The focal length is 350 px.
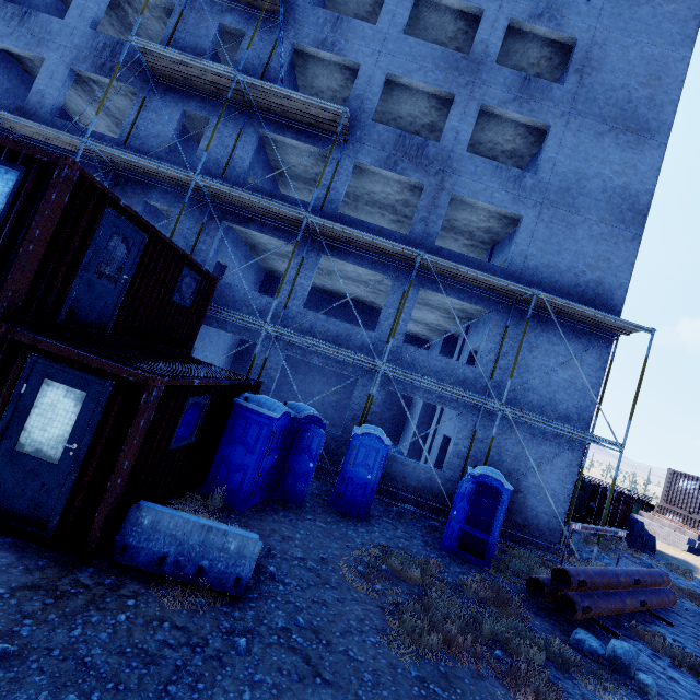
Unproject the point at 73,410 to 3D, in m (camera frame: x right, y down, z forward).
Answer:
(-3.88, 0.85, 4.92)

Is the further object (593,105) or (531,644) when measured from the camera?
(593,105)

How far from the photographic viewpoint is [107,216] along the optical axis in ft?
20.2

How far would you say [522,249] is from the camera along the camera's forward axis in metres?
13.5

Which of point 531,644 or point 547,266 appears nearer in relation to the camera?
point 531,644

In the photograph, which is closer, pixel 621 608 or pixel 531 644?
pixel 531 644

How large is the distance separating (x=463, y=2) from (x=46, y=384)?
1975 cm

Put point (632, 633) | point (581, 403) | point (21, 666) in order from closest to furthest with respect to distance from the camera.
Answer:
1. point (21, 666)
2. point (632, 633)
3. point (581, 403)

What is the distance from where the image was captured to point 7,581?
402cm

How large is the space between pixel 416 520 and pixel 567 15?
2064 centimetres

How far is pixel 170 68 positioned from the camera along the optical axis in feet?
43.0

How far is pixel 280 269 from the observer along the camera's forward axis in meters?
19.7

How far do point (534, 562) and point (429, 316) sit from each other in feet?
38.4

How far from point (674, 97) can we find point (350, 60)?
13143 millimetres

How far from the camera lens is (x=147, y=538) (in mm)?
5055

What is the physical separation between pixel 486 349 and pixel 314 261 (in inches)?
286

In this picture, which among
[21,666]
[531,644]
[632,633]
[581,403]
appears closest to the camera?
[21,666]

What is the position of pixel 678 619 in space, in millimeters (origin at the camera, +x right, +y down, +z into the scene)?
(9794, 8034, 10430)

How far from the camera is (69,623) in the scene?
3.77m

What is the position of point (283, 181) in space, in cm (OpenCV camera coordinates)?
(-343, -877, 1816)

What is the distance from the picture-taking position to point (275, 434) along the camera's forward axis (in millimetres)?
8180

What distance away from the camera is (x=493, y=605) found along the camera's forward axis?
23.9ft

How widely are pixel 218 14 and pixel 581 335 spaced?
19.3 metres
